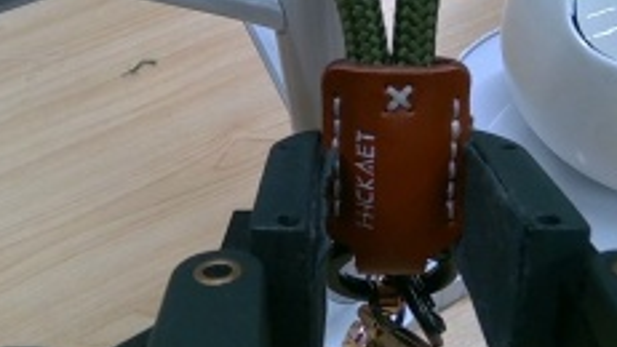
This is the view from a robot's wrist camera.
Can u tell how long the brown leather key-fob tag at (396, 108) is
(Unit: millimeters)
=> approximately 33 millimeters
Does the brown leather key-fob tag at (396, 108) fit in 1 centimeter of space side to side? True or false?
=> false
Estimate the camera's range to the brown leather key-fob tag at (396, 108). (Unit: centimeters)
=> approximately 8.7 centimeters
